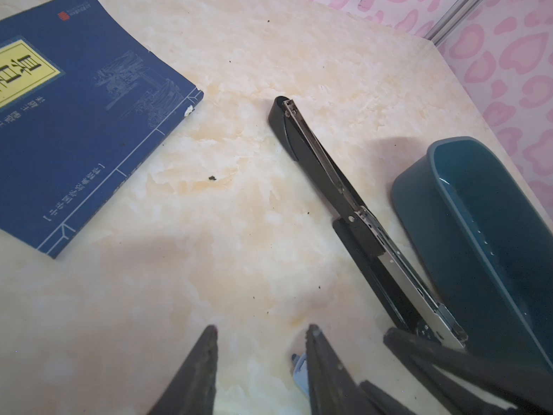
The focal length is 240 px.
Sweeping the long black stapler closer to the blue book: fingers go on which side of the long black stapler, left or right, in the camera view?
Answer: right
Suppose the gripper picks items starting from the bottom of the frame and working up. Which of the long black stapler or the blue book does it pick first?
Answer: the long black stapler
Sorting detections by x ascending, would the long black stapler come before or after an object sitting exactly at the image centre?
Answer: after
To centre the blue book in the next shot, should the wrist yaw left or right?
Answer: left
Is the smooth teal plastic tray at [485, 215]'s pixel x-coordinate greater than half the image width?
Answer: yes
